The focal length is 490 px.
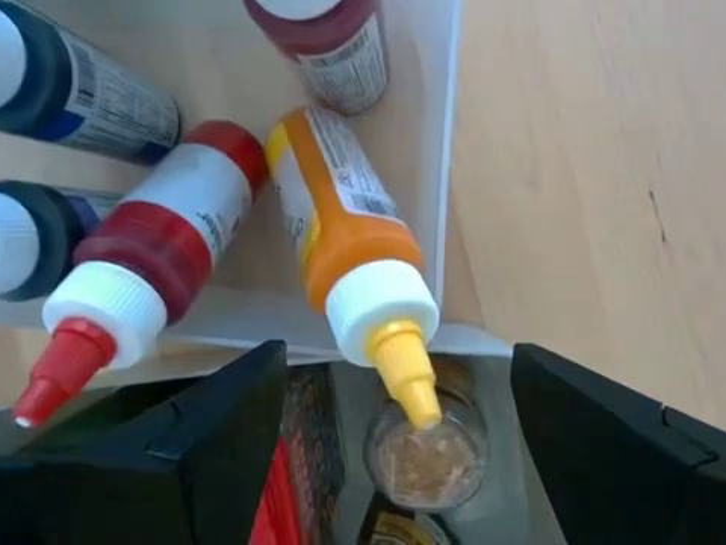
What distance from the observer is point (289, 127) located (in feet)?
0.550

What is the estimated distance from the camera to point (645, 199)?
19.1 cm

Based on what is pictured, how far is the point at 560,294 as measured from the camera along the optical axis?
0.645 feet

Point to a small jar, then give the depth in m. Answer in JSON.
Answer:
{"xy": [427, 453], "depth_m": 0.145}

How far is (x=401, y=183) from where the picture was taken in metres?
0.199

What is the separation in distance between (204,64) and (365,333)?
0.148 meters

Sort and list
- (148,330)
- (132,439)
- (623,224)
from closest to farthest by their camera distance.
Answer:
(132,439) < (148,330) < (623,224)

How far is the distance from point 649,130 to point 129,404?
0.211 meters

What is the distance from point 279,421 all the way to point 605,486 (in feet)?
0.194

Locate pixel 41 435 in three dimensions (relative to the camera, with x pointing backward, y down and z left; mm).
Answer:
(-138, 47, 93)

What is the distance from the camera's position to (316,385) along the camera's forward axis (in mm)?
184

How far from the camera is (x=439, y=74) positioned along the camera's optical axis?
0.640 feet

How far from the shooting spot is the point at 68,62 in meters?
0.136

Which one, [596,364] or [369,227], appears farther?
[596,364]

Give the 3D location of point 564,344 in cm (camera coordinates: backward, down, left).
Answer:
(-19.8, 2.9, -8.1)

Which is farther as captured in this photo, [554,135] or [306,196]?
[554,135]

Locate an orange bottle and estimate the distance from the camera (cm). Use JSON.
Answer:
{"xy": [347, 212], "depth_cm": 13.1}

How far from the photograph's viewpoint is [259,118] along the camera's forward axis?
20.3cm

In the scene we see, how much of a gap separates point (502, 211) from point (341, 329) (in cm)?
10.5
